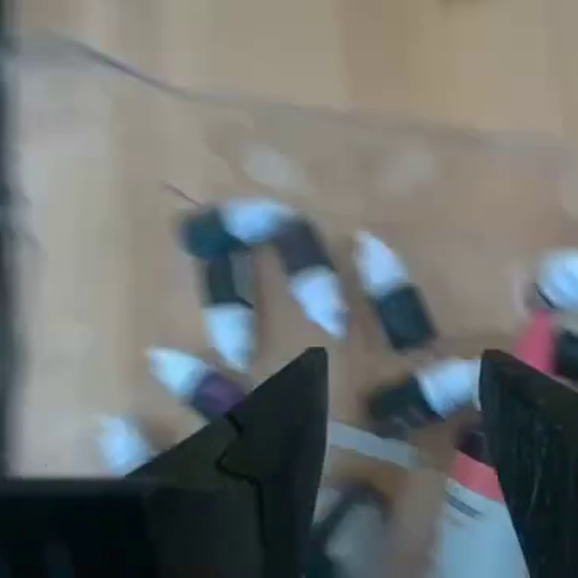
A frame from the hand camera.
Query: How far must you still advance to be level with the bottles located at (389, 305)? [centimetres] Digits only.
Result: 9.5
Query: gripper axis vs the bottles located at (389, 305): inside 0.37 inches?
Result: nope
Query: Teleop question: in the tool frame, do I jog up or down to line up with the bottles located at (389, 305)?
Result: down
